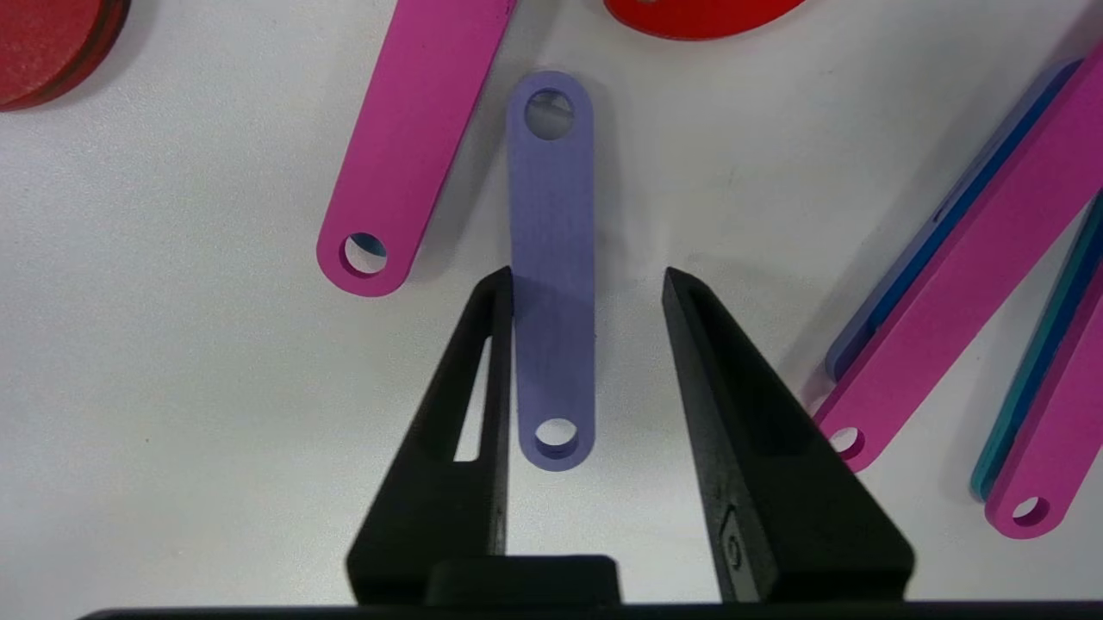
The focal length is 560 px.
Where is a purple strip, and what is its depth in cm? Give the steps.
Location: (552, 258)
Edges: (548, 70), (558, 471)
Size in the image = √((558 - 548)² + (471 - 70)²) = 401 px
Real size ≈ 8.7 cm
Depth = focal length · real size / size in the image = 560 · 8.7 / 401 = 12.1 cm
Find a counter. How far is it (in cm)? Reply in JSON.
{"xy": [172, 387], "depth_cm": 13.4}
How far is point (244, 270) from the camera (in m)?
0.126
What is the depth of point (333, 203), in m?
0.112
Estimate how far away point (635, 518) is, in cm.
15.4
